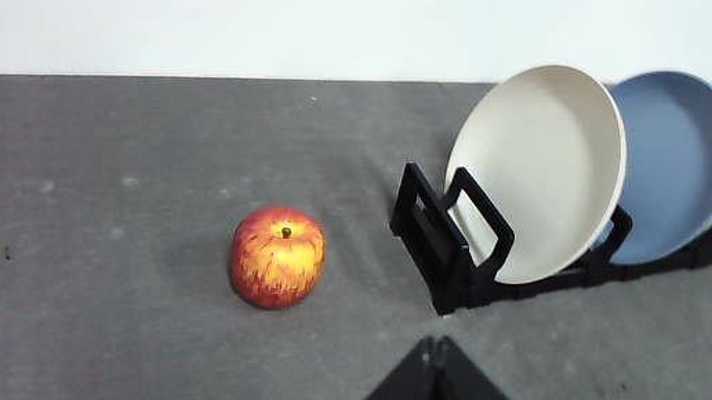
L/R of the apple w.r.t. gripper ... Left
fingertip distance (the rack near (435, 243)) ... 16in
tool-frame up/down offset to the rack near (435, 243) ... 5in down
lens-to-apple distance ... 18in
